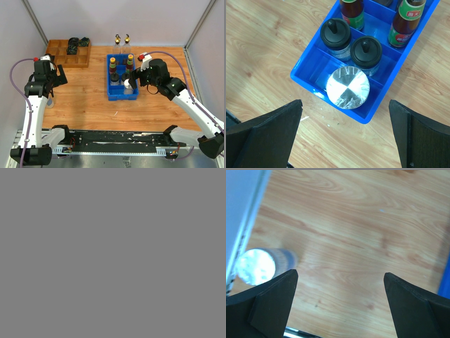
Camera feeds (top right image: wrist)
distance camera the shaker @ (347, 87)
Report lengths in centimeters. 23 cm.
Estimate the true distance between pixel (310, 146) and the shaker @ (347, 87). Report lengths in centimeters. 24 cm.
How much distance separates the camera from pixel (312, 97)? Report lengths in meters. 0.41 m.
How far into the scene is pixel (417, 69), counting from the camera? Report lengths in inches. 14 in.
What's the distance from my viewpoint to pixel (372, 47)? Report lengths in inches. 11 in.
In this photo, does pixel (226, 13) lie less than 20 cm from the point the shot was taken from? Nope.
